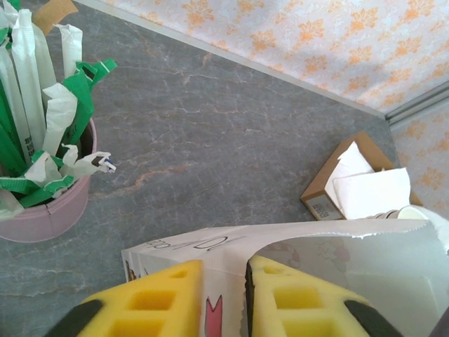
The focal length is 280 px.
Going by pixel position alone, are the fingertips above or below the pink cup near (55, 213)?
below
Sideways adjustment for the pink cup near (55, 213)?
127 mm to the left
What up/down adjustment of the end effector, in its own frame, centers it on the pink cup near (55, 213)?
47 mm down
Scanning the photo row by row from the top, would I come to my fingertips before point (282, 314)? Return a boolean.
true
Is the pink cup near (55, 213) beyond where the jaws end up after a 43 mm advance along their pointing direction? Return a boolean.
true
